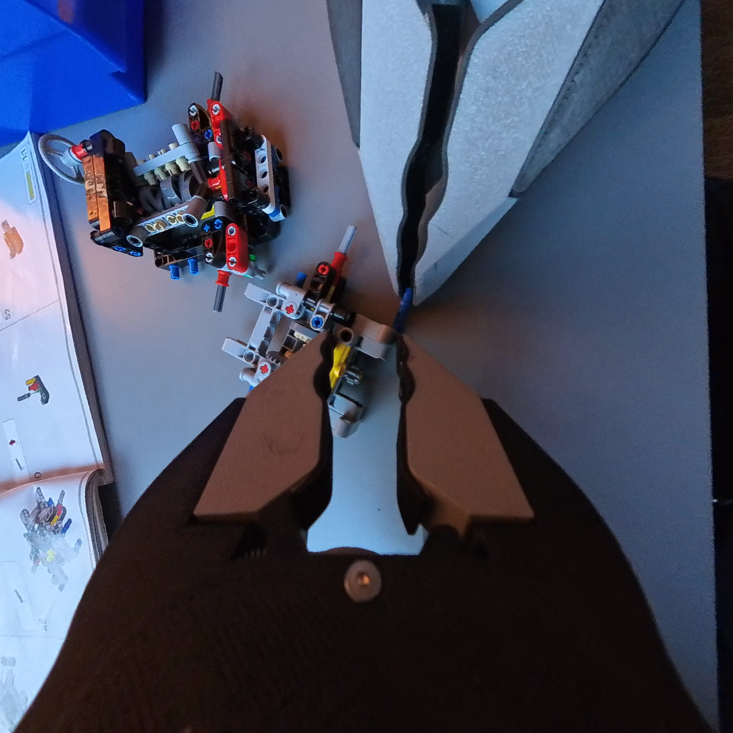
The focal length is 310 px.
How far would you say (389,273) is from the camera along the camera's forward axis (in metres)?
0.15

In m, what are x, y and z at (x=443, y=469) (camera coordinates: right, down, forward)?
(0.018, 0.024, 0.073)

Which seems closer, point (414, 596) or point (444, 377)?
point (414, 596)

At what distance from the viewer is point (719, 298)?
20.5cm

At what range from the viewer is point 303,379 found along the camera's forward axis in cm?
10.1

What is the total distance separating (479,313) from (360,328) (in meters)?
0.06

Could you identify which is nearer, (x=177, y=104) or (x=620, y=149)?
(x=620, y=149)

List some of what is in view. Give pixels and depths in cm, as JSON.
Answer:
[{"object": "blue bin", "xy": [59, 51], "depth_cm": 16.8}, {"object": "small grey brick assembly", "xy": [277, 317], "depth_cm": 16.7}, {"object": "open instruction booklet", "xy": [31, 357], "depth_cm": 23.5}, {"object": "grey table", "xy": [555, 376], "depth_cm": 14.0}]

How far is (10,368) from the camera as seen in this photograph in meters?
0.24

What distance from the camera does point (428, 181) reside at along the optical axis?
134 mm

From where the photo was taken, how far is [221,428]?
8.3cm

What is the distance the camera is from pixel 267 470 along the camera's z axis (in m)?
0.07

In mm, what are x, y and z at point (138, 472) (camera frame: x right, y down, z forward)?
(-158, 73, 213)

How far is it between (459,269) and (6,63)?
28.1cm

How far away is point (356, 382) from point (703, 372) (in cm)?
14.5

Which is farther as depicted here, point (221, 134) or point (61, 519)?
point (61, 519)

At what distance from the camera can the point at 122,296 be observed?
8.52 inches

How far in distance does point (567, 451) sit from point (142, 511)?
15.7cm
